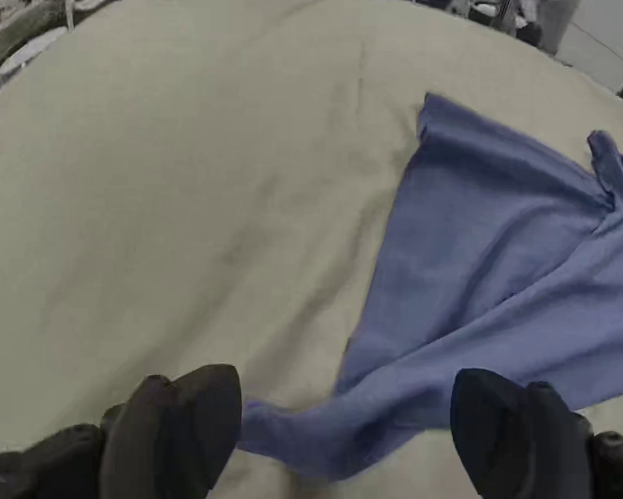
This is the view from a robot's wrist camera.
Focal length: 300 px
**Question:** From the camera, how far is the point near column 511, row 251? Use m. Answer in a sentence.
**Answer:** From the look of it, the point near column 511, row 251 is 0.185 m from the camera.

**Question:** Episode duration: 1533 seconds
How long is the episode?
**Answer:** The episode lasts 1533 seconds.

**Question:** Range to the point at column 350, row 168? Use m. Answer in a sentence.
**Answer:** The distance between the camera and the point at column 350, row 168 comes out to 0.224 m.

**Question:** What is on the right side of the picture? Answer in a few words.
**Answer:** A crumpled blue cloth item

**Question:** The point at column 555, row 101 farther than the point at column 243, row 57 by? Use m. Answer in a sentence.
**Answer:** The distance from the camera to the point at column 555, row 101 exceeds that to the point at column 243, row 57 by 0.057 m.

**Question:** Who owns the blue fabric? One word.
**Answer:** Unknown

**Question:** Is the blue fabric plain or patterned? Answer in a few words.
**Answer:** Plain, with some creases

